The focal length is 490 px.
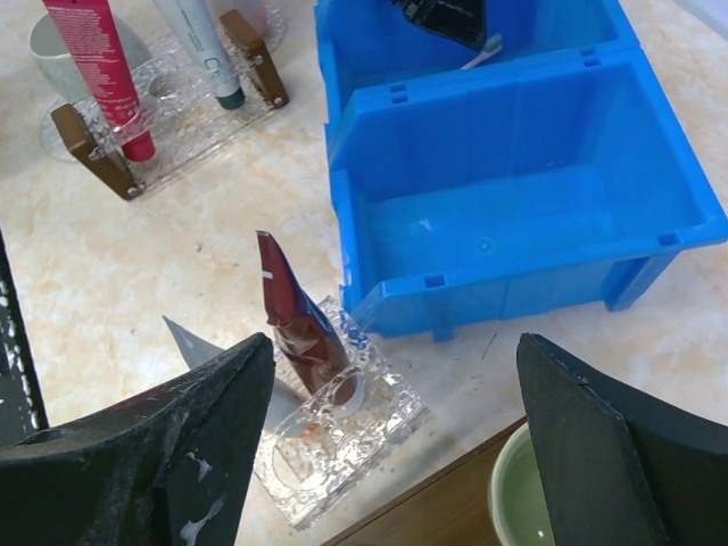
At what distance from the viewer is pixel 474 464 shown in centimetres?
31.4

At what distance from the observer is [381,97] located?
34.5cm

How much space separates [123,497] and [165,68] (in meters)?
0.476

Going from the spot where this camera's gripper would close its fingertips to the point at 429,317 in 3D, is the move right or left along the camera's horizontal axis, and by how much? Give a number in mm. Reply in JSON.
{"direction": "right", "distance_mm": 35}

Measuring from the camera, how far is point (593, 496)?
88mm

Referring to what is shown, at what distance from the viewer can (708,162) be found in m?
0.397

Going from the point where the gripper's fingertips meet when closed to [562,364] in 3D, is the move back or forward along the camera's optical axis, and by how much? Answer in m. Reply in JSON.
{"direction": "back", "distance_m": 0.039}

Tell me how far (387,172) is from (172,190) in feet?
0.736

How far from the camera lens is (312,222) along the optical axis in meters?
0.448

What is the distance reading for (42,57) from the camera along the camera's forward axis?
0.469m

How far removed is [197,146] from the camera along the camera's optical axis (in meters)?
0.500

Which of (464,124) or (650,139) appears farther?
(464,124)

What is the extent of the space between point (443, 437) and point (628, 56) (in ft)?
0.971

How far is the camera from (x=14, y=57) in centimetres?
63.1

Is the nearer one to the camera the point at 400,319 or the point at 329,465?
the point at 329,465

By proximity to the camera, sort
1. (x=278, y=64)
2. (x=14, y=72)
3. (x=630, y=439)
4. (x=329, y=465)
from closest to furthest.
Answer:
(x=630, y=439), (x=329, y=465), (x=278, y=64), (x=14, y=72)

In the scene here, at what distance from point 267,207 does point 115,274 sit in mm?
149

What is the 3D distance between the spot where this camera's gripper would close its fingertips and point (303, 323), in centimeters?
9.6

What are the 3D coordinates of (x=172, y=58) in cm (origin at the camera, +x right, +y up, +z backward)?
(-17.6, 19.8, -47.1)

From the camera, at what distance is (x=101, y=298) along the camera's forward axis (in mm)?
457

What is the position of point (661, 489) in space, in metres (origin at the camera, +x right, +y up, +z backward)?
(0.042, -0.030, -0.064)

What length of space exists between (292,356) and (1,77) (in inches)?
23.12

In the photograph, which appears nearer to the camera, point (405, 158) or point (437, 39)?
point (405, 158)

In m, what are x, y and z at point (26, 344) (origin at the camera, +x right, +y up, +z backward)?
(-0.291, -0.062, -0.452)

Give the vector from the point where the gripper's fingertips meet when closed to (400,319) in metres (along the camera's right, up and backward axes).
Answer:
(0.016, -0.011, -0.194)

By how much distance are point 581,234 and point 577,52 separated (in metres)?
0.139

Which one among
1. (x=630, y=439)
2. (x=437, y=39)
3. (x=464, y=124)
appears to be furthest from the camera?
(x=437, y=39)
